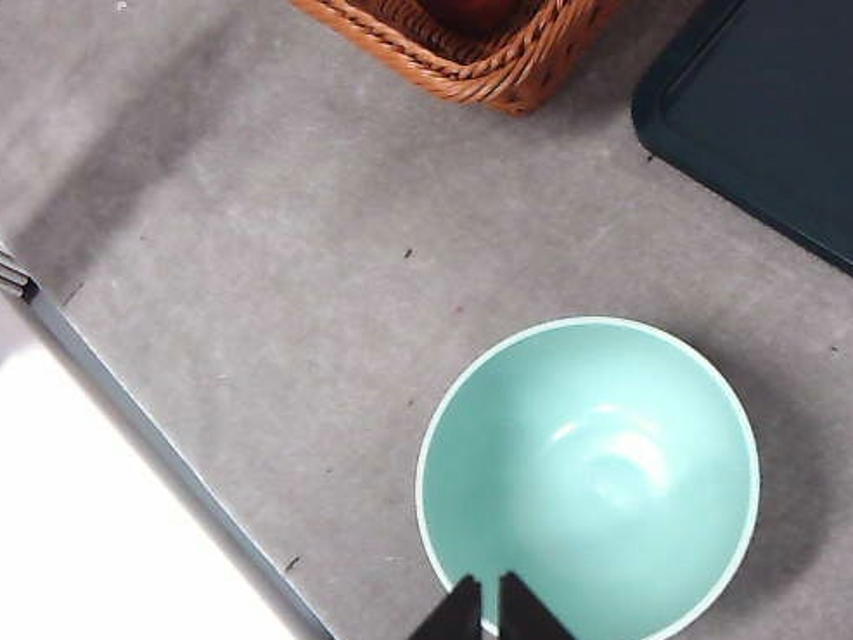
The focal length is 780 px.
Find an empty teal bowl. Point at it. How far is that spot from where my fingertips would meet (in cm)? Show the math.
Where the fingertips would meet: at (492, 600), depth ≈ 12.3 cm
Empty teal bowl: at (589, 485), depth ≈ 31.4 cm
Forward = object depth - fingertip depth = 31.4 - 12.3 = 19.1 cm
Right of the fingertips ≈ 4.1 cm
Down from the fingertips ≈ 0.0 cm
Straight-line distance = √(forward² + right² + down²) = √(19.1² + 4.1² + 0.0²) = 19.5 cm
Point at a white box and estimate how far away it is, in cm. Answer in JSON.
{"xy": [75, 571], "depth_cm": 39.7}
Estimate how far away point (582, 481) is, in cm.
31.5
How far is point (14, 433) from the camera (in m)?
0.44
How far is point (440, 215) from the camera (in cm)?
38.2
